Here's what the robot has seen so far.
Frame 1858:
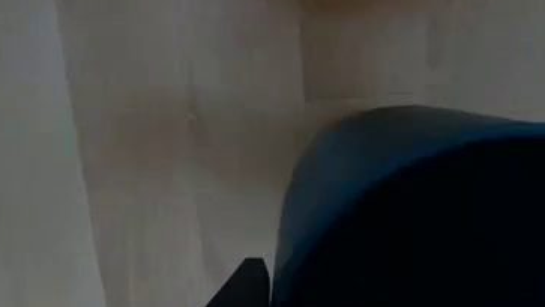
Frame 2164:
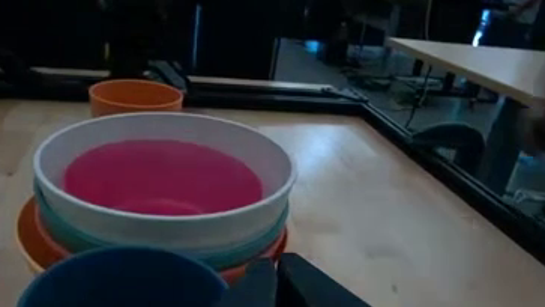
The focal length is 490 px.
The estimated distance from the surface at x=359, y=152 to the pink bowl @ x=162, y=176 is thirty-eight centimetres.
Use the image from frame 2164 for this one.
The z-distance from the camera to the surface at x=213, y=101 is seventy-five centimetres.
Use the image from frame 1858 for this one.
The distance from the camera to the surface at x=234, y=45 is eighteen centimetres.
